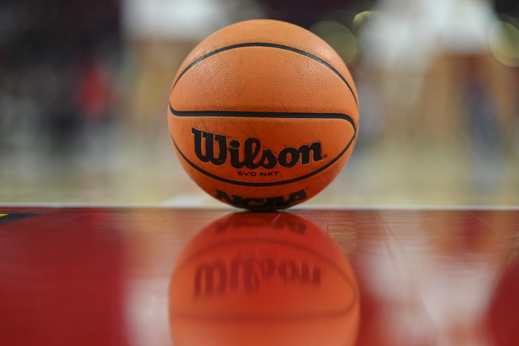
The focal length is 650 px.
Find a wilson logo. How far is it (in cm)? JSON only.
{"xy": [251, 152], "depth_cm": 80.7}
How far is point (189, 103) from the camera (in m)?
0.834
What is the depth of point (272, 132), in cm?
80.0
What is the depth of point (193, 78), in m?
0.837
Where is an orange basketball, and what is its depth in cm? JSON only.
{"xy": [262, 114], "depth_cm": 80.0}
